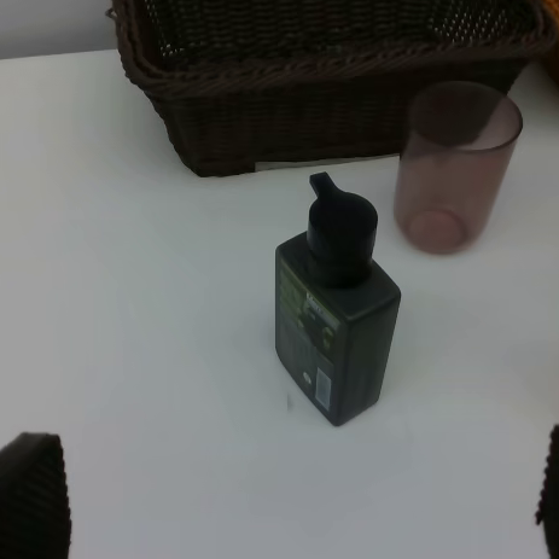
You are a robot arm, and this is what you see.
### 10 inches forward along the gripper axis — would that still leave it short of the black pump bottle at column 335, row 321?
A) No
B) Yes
A

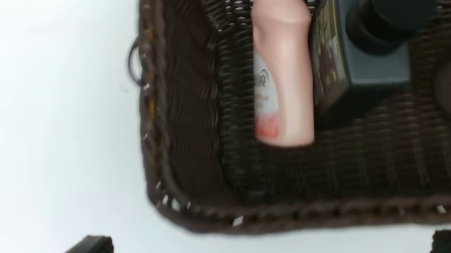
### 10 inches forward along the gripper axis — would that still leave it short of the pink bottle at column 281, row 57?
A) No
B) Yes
A

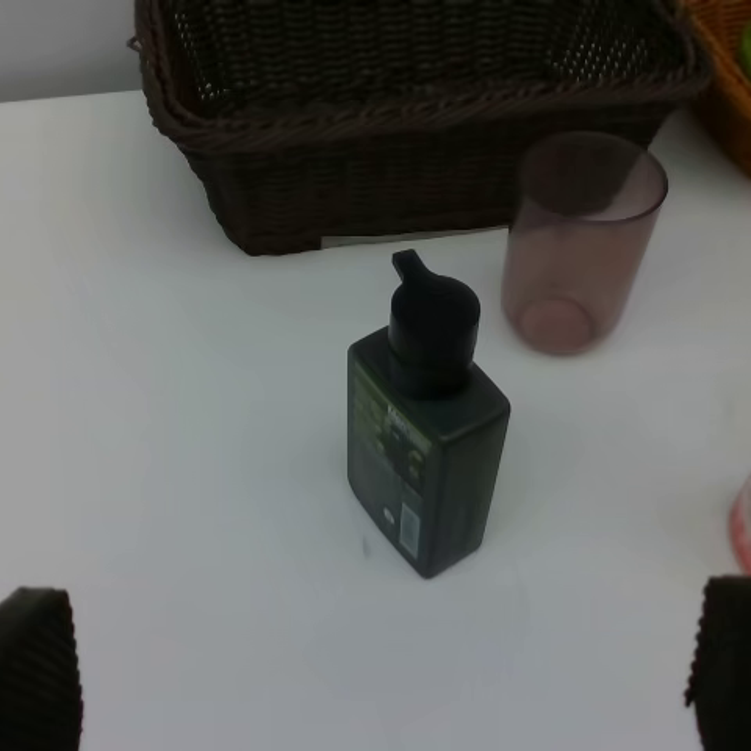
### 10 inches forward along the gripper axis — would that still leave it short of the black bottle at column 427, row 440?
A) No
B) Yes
A

